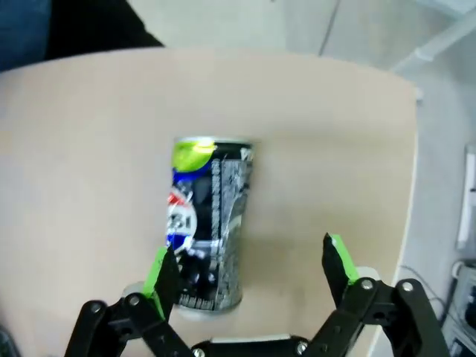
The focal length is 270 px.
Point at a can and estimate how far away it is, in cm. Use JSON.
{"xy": [212, 167], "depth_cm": 15.5}
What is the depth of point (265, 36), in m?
1.037
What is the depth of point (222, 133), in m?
0.203
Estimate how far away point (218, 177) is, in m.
0.156
